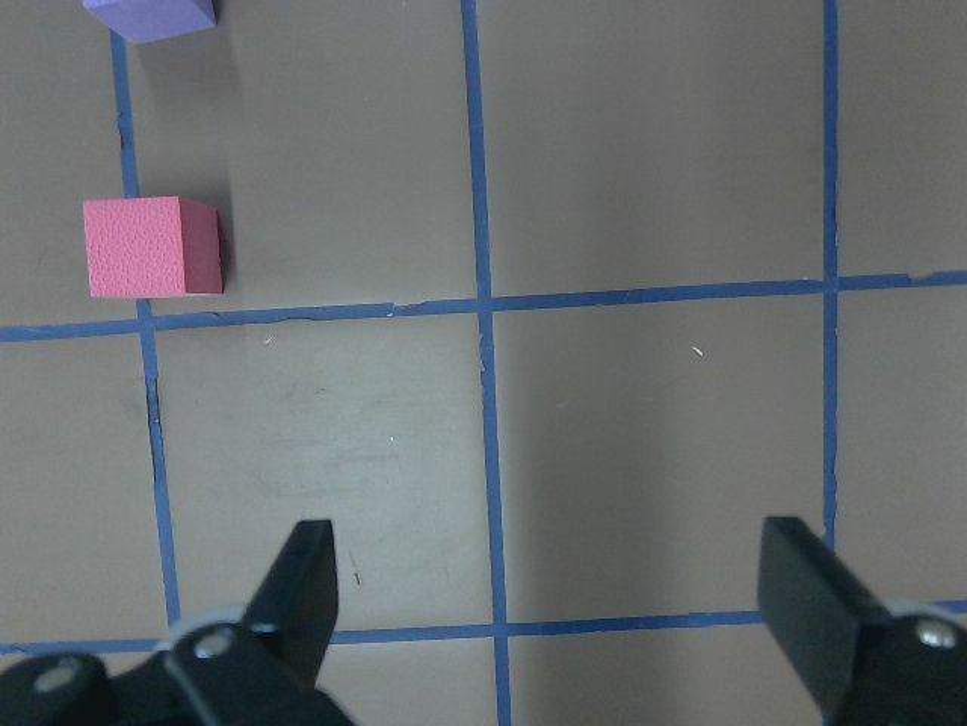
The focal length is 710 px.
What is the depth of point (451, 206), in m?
0.484
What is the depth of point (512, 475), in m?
0.502
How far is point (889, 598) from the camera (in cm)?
50.8
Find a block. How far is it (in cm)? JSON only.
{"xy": [153, 245], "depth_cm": 43.0}
